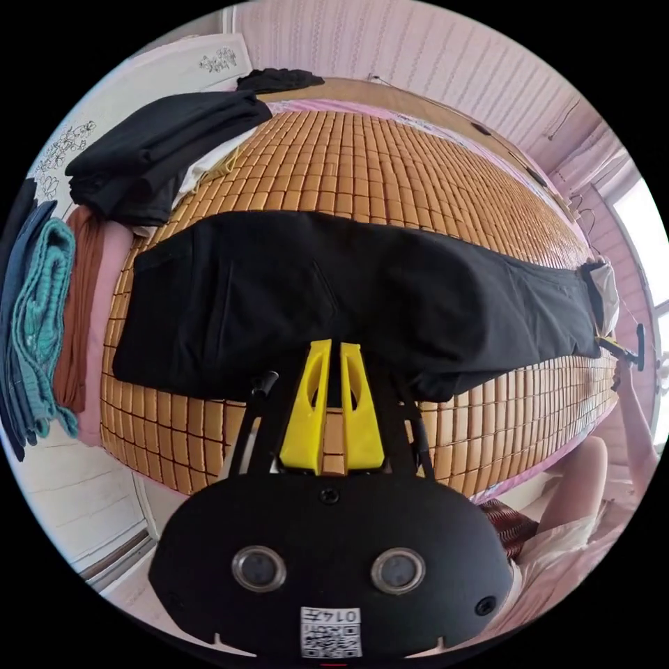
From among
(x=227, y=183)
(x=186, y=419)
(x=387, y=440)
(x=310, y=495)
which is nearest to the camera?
(x=310, y=495)

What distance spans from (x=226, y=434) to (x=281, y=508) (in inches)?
7.63

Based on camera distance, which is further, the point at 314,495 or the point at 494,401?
the point at 494,401

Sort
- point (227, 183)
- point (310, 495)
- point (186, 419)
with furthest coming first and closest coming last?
1. point (227, 183)
2. point (186, 419)
3. point (310, 495)

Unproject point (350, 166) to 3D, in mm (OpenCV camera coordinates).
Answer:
(27, -337, 289)

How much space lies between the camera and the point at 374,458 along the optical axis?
6.1 cm

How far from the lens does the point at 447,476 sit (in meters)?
0.200

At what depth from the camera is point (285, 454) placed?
6.2cm

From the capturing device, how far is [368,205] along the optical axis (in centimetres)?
27.1

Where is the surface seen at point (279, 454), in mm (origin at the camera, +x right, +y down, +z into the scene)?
(-20, 40, 62)

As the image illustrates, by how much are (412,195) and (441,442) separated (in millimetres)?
407

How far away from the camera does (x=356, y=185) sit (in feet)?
0.914

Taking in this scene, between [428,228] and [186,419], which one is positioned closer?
[186,419]

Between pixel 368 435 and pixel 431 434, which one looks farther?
pixel 431 434

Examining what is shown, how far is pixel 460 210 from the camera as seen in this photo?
0.303 meters

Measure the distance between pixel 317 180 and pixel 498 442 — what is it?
1.710ft

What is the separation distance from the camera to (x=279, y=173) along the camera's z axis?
272 millimetres

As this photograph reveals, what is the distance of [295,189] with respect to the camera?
0.872ft

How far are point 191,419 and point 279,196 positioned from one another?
348mm

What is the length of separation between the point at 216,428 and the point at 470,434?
0.324 meters

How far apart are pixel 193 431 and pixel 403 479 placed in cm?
24.6

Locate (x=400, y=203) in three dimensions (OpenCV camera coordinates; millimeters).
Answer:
(111, -237, 280)

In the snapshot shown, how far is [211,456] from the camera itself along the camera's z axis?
18.2 cm
